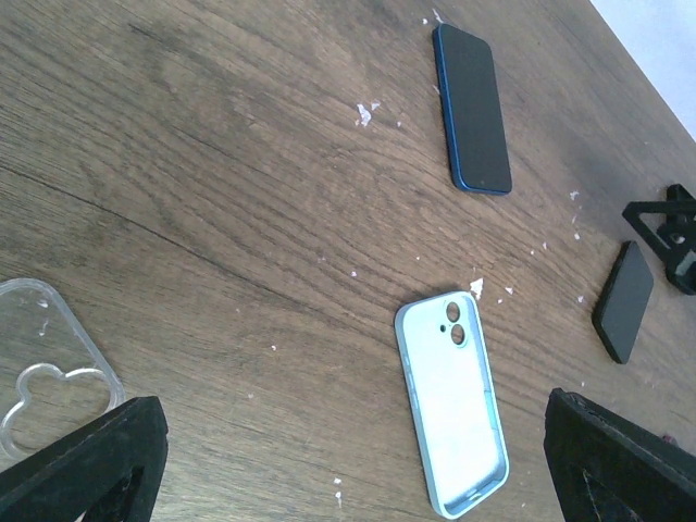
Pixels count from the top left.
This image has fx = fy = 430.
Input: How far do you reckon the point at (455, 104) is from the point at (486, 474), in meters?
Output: My estimate is 0.296m.
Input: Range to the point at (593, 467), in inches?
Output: 3.0in or so.
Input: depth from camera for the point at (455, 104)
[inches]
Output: 13.8in.
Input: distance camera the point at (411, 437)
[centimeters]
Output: Looks like 29.4cm.
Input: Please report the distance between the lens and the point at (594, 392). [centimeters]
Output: 43.2cm from the camera.
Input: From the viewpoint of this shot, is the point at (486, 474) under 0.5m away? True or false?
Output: true
